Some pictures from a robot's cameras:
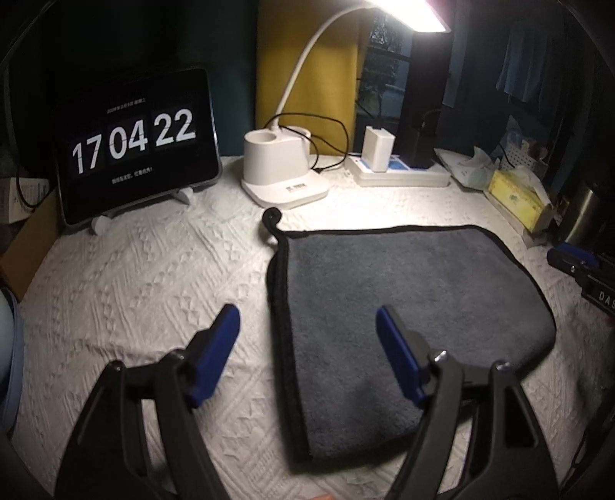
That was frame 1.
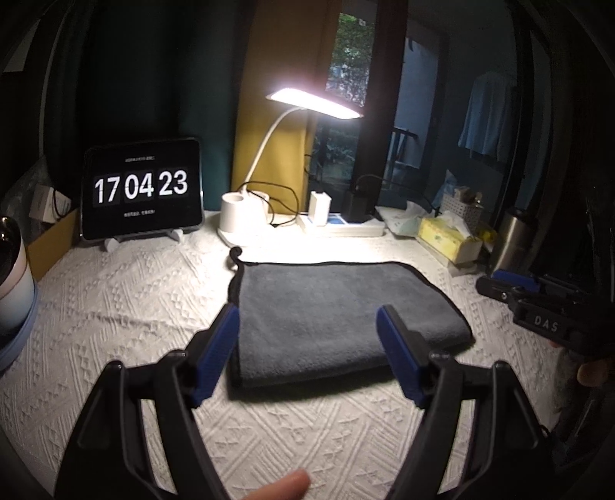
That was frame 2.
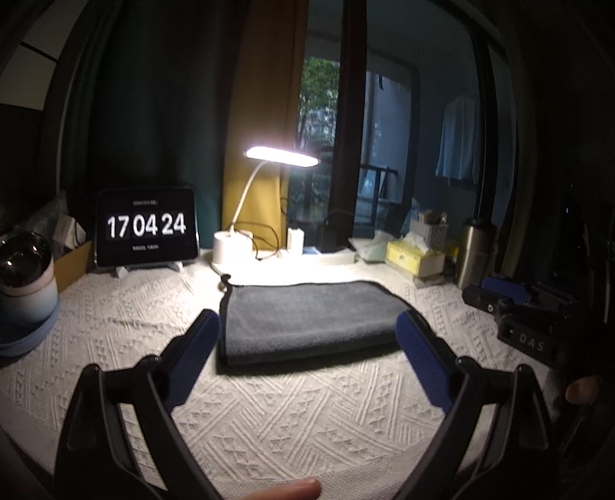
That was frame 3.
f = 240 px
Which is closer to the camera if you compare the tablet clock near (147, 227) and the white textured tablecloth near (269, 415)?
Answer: The white textured tablecloth.
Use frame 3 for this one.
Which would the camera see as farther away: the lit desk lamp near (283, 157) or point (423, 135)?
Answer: Point (423, 135).
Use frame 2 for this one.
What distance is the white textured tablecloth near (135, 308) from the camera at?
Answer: 22.4 cm.
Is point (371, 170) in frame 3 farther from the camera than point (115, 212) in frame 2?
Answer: Yes.
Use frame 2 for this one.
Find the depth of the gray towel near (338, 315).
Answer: 27.0 cm.
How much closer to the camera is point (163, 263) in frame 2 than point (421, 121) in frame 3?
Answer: 172.9 cm.
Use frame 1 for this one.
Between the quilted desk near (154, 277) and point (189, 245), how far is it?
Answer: 5.1 cm.
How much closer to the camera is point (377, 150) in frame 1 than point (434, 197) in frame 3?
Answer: 172.7 cm.
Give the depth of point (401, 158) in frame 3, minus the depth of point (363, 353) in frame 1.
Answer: 212.2 cm.
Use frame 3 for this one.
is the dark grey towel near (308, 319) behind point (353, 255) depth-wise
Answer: No.
